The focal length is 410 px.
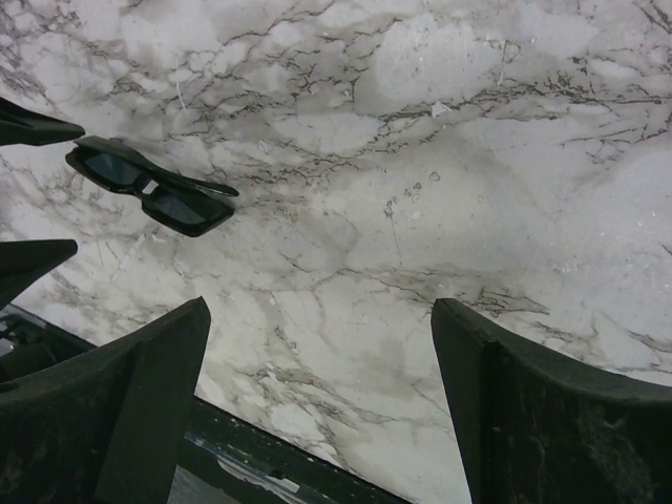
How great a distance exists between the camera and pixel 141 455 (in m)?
0.10

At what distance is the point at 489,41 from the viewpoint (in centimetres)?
20.3

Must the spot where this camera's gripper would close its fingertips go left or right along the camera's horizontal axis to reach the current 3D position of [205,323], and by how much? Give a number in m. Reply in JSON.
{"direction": "left", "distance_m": 0.040}

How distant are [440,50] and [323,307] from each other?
0.19 meters

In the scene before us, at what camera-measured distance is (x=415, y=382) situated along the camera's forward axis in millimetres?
299

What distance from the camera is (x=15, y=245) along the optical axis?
28.0 centimetres

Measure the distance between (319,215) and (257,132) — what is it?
7.2 centimetres

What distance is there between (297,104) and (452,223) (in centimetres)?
12.3

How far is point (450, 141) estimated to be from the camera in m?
0.23

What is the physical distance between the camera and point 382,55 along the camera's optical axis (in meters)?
0.23

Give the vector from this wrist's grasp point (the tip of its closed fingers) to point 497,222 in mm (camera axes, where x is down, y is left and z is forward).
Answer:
(-36, -96, 83)

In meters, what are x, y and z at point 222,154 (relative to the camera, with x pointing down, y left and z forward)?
(-0.074, 0.086, 0.308)

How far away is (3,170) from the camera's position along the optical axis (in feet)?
1.53

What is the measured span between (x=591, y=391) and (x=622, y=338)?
197mm

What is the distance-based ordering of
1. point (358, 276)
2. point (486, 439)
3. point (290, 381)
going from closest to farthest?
point (486, 439) < point (358, 276) < point (290, 381)

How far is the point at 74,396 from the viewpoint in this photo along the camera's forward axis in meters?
0.07

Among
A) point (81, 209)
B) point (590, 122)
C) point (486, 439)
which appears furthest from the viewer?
point (81, 209)

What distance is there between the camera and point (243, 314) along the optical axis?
14.14 inches

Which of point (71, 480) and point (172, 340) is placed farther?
point (172, 340)

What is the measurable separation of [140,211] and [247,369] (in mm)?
175

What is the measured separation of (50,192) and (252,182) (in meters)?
0.28

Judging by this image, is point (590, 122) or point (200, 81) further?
point (200, 81)

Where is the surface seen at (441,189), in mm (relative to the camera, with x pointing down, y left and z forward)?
(-37, -60, 241)

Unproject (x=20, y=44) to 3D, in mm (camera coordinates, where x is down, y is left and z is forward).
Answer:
(-190, 288, 372)

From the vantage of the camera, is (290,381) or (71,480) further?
(290,381)

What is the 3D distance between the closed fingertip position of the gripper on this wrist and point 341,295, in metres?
0.15

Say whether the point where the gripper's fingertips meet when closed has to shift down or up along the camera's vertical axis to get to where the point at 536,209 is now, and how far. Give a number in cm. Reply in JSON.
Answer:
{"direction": "up", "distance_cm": 4.2}
